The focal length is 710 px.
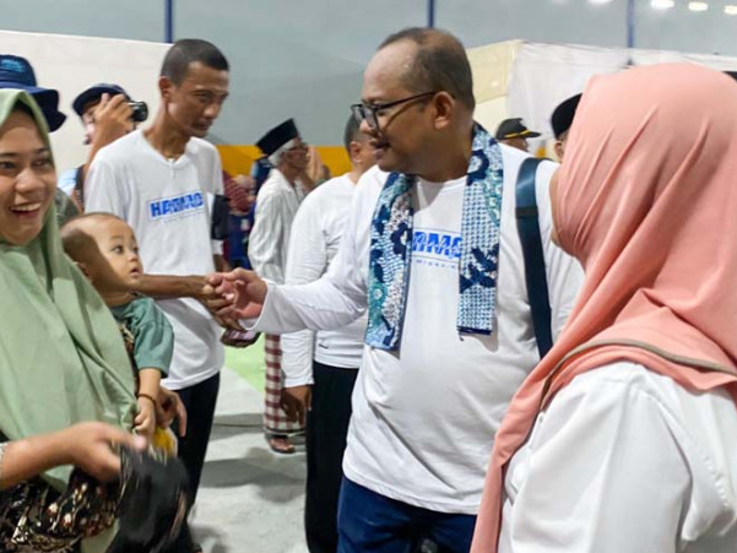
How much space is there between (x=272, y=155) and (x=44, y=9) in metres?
7.00

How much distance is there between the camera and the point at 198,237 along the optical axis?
2735 mm

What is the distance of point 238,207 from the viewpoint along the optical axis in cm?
680

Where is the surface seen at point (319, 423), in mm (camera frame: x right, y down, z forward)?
(-211, 625, 3035)

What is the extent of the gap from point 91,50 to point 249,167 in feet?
11.9

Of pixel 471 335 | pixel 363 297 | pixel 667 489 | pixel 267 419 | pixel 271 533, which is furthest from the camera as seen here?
pixel 267 419

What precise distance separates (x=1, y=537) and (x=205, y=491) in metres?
2.92

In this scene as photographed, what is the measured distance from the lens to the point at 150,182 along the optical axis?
8.65 feet

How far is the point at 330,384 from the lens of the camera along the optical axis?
304cm

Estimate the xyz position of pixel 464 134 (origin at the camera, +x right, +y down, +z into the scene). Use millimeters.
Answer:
(245, -368, 1857)

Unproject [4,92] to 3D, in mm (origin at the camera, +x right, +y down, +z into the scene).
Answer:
(-692, -350, 1293)

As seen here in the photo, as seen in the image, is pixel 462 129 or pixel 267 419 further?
pixel 267 419

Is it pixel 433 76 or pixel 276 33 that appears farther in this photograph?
pixel 276 33

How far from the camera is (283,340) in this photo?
10.2 feet

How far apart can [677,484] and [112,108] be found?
271 cm

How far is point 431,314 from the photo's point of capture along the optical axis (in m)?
1.80

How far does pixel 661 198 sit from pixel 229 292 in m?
1.45

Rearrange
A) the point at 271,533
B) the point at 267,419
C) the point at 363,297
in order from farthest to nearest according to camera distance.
1. the point at 267,419
2. the point at 271,533
3. the point at 363,297

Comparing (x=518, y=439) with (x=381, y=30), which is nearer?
(x=518, y=439)

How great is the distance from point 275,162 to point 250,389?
2.11m

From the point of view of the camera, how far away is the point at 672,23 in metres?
14.5

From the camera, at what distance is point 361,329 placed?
2.94 m

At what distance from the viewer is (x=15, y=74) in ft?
6.76
